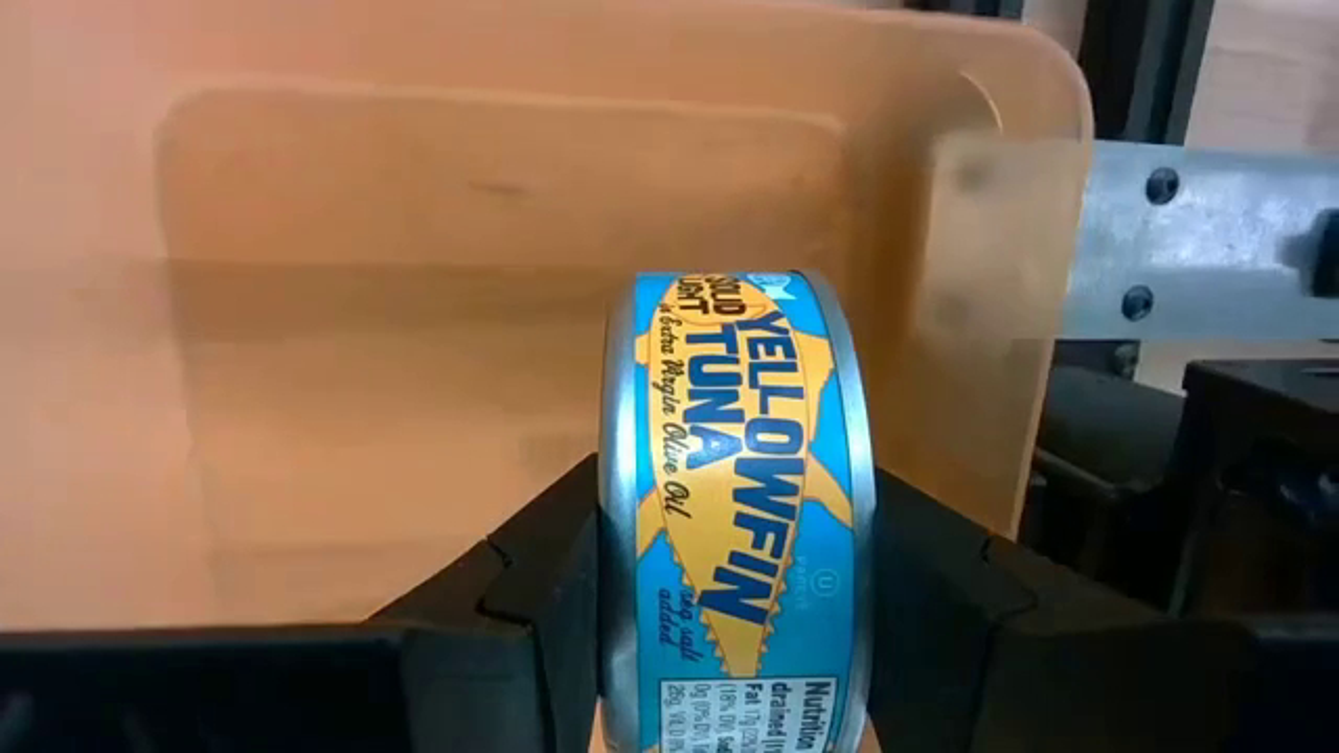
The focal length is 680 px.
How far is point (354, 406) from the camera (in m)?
0.170
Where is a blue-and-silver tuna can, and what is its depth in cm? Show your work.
Location: (737, 461)
Endpoints: (603, 512), (871, 512)
Size in pixels = 871 - 603 = 268 px
Real size ≈ 3.3 cm
Distance from the camera = focal length × real size / size in pixels = 680 × 3.3 / 268 = 8.4 cm
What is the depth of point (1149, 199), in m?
0.171
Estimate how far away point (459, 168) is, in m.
0.161
